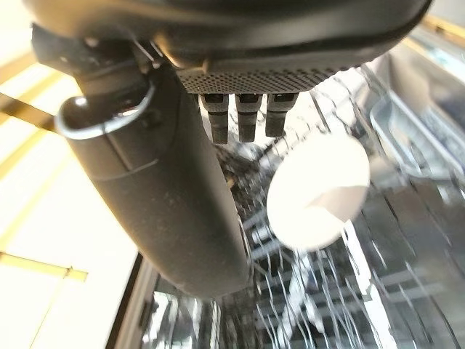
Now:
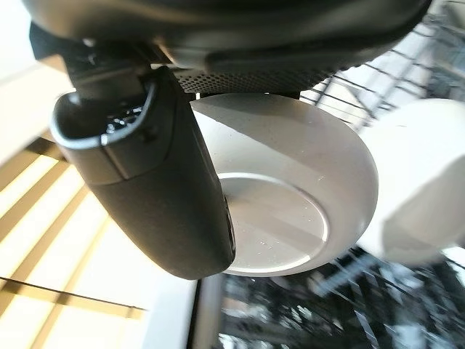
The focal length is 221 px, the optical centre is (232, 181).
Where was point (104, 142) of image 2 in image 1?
moved
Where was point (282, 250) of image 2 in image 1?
hidden
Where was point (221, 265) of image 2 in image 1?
on the gripper
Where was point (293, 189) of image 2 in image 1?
hidden
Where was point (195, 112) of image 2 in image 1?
hidden
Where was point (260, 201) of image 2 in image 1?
hidden
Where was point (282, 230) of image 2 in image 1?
hidden
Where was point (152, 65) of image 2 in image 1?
on the gripper
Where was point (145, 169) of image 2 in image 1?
on the gripper
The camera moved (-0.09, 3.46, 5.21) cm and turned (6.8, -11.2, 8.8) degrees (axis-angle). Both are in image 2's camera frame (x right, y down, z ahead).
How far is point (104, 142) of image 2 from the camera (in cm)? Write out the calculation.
Same point in image 1: it moved, so can't triangulate
Depth by eye ≈ 4.7 cm
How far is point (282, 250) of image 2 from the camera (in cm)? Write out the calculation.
Same point in image 1: hidden, so can't triangulate
Depth by eye ≈ 13.3 cm
